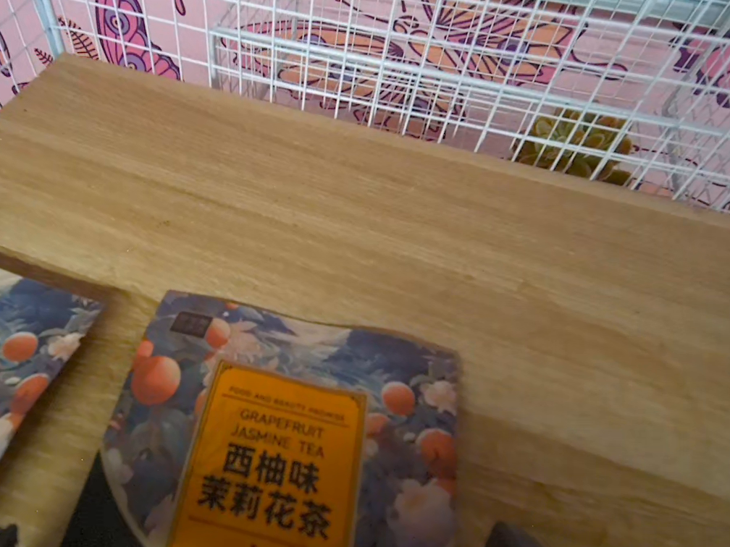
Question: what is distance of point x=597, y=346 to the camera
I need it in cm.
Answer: 14.8 cm

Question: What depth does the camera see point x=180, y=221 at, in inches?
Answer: 5.7 in

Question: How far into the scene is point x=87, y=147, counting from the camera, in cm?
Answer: 15.6 cm

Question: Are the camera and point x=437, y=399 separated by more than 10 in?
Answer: No

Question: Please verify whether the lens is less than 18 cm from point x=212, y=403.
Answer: Yes

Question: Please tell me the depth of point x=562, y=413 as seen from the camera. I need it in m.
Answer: 0.133 m

